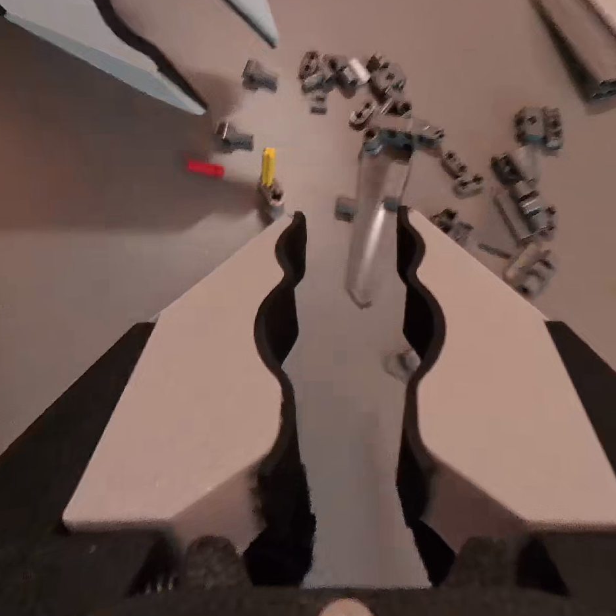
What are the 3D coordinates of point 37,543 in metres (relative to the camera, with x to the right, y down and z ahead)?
(-0.030, 0.026, 0.065)

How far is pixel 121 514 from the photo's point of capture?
6.8 cm

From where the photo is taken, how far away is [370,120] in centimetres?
23.3

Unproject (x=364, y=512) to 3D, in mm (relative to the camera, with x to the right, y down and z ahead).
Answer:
(23, 74, 202)

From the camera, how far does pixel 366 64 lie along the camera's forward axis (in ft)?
0.83

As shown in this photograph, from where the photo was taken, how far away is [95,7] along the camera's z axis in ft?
0.54

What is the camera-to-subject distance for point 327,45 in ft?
0.84

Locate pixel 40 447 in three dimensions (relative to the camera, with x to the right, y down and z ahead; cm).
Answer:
(-3.5, 1.8, 7.6)

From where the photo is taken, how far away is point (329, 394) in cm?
21.2

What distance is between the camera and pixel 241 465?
7.2cm

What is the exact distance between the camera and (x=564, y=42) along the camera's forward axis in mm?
268

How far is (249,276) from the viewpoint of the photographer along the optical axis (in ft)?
0.35
